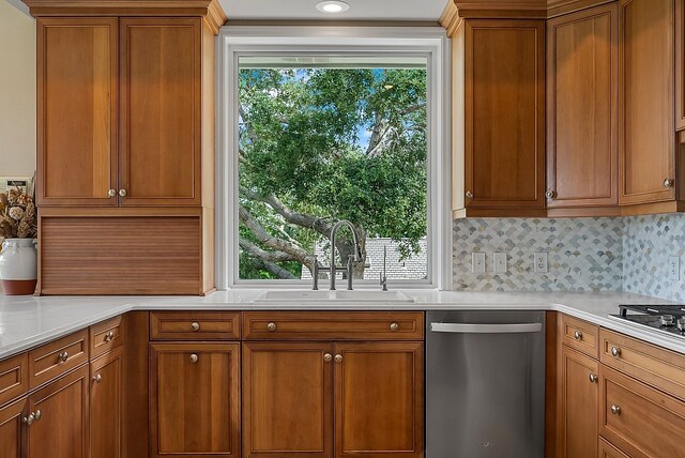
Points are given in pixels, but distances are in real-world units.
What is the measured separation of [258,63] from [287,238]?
1.06m

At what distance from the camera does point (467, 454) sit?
2.58 m

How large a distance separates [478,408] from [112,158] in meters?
2.18

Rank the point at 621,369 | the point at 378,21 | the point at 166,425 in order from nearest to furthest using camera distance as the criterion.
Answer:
1. the point at 621,369
2. the point at 166,425
3. the point at 378,21

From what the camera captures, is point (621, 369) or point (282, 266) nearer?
point (621, 369)

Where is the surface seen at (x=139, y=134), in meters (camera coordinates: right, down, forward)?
(-1.04, -0.48, 2.82)

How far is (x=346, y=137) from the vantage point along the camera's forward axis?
3.31 meters

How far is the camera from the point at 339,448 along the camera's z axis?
2598 millimetres

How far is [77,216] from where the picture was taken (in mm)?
2842

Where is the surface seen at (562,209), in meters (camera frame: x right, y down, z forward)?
(1.12, -0.10, 2.82)

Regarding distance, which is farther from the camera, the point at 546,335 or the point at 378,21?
the point at 378,21

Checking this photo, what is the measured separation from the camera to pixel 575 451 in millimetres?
2375

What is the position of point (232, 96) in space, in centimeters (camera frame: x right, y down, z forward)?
(-65, -78, 325)

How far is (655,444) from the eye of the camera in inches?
70.9

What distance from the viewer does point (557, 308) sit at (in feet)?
8.37

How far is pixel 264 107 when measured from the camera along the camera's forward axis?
3299 mm

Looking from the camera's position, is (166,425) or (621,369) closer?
(621,369)

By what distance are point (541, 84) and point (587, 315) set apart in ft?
4.11

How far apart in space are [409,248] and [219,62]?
5.04 feet

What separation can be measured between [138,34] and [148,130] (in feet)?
1.60

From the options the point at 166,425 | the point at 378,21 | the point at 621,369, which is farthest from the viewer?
the point at 378,21

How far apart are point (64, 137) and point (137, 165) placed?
15.4 inches

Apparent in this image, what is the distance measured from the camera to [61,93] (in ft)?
9.20
